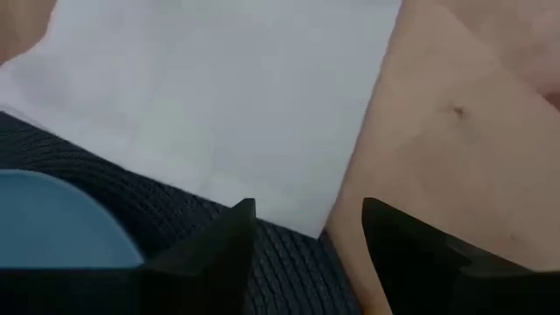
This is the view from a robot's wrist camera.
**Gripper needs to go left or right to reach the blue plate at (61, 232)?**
Looks like left.

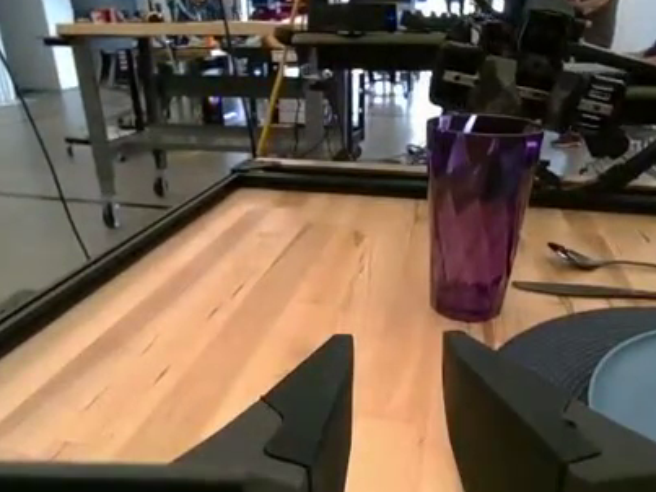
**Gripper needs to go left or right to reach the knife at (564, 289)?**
Looks like right.

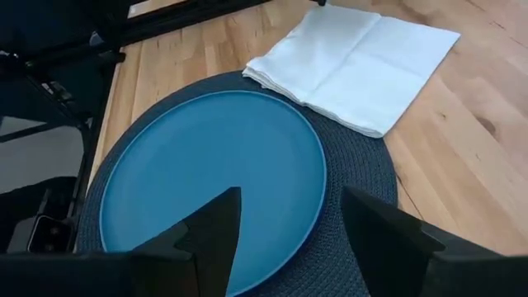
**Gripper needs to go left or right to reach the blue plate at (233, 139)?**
Looks like left.

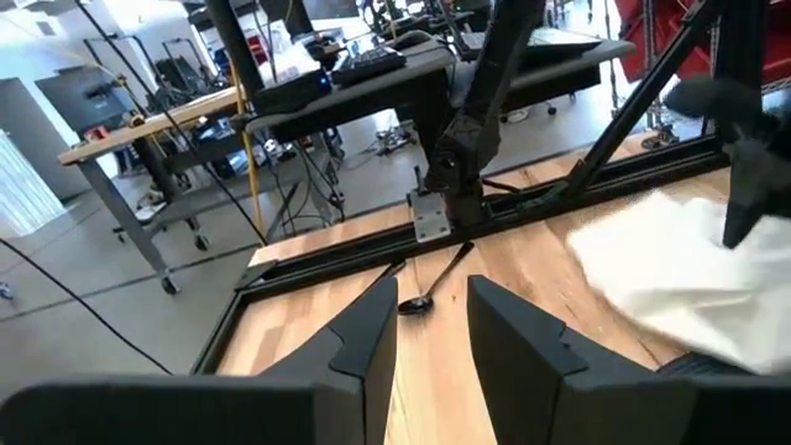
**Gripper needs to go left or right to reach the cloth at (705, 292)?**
Looks like right.

